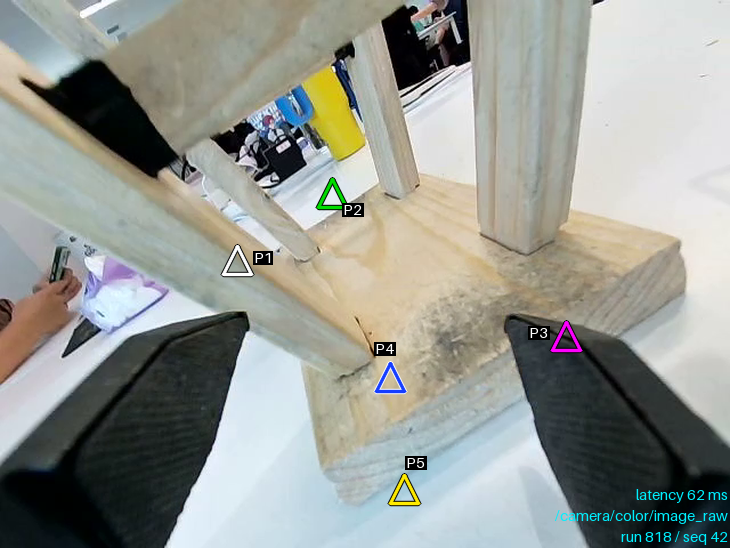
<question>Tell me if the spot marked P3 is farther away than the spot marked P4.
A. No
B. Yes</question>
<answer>A</answer>
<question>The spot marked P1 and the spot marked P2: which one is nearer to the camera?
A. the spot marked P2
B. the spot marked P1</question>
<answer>B</answer>
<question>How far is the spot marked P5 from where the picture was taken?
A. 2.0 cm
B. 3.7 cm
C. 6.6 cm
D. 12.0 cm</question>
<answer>D</answer>
